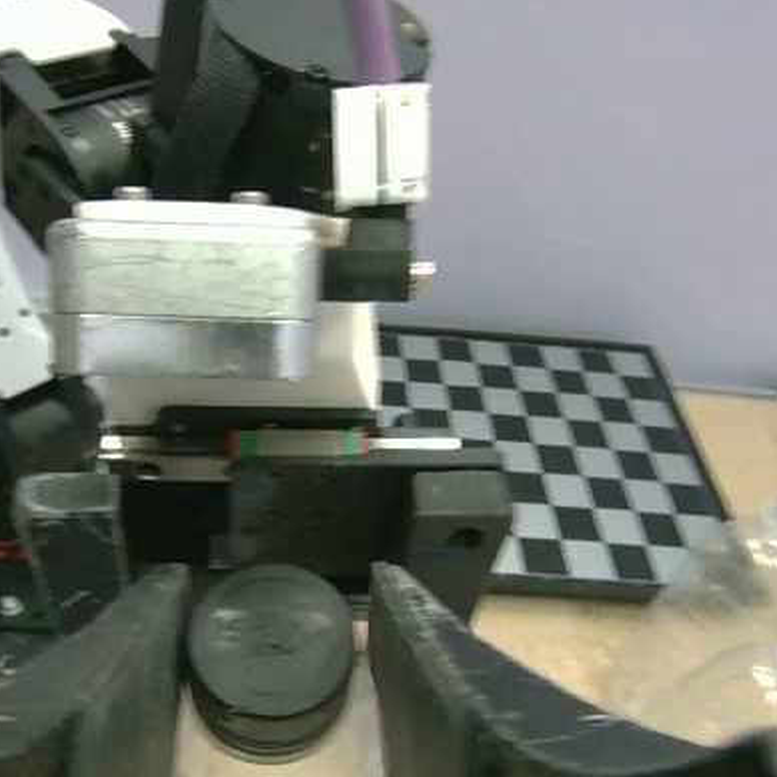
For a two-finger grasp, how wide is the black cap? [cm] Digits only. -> 2.8
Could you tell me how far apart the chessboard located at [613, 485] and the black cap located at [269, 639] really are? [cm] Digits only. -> 60.0
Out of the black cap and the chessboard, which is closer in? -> black cap
